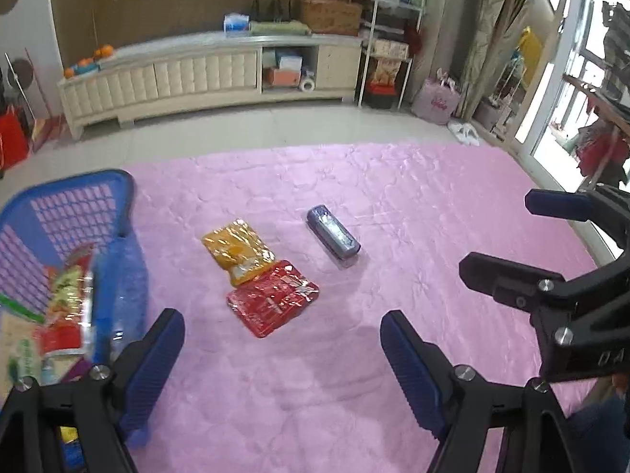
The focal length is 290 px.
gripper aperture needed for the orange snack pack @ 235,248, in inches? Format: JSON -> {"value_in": 2.3}
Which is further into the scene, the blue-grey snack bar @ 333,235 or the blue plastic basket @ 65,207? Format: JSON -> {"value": "blue-grey snack bar"}
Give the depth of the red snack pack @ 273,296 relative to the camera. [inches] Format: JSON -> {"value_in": 11.8}
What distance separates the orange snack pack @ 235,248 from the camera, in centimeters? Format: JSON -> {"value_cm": 34.0}
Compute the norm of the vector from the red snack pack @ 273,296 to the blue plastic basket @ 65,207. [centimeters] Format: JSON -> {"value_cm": 24.8}
